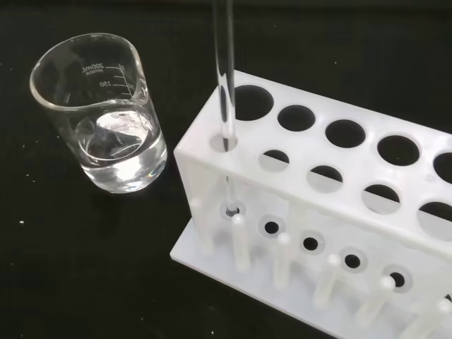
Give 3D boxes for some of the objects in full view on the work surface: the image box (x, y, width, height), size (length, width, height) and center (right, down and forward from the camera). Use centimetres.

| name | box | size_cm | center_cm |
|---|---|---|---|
| glass beaker | [30, 33, 137, 161] | [6.5, 6.4, 9.8] | [-8.2, -3.4, 30.5] |

